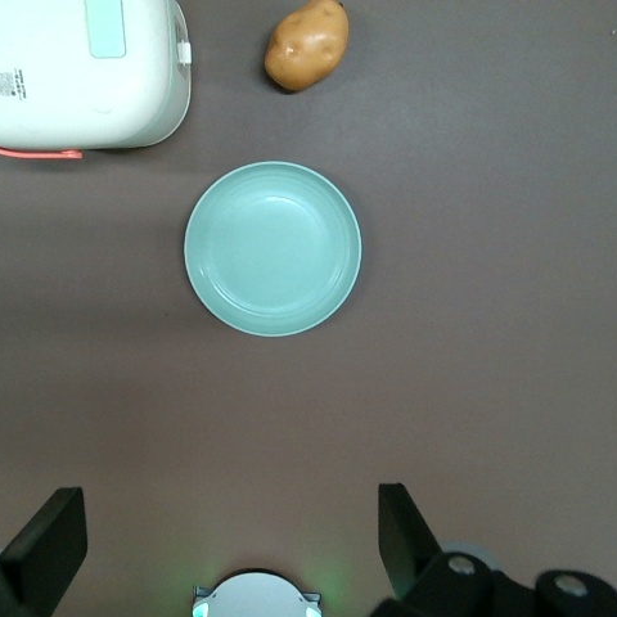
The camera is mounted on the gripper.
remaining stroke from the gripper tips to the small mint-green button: 23 cm
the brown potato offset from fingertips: 5 cm to the right; 27 cm up; 35 cm forward
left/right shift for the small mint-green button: 11 cm to the left
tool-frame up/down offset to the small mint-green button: 22 cm up
